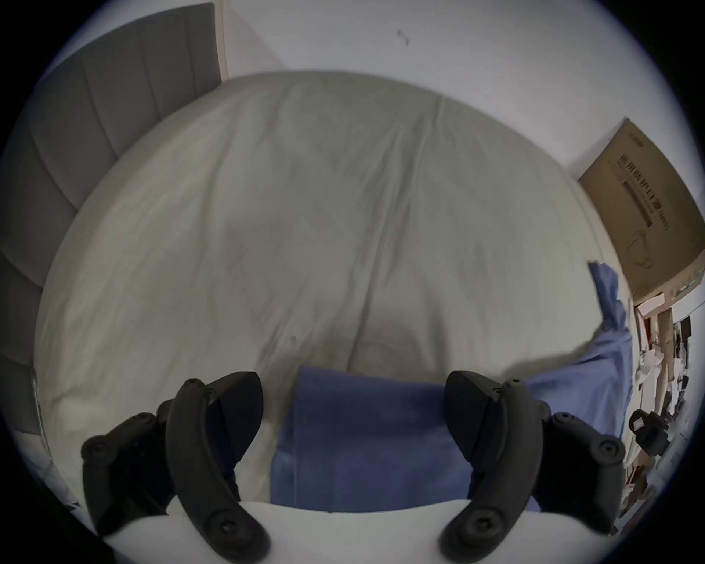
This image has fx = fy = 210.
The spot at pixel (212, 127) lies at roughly 210 millimeters from the camera.
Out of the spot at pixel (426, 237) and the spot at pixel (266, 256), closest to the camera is the spot at pixel (266, 256).
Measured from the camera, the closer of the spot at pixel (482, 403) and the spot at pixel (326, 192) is the spot at pixel (482, 403).
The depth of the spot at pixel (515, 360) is 124 millimeters.
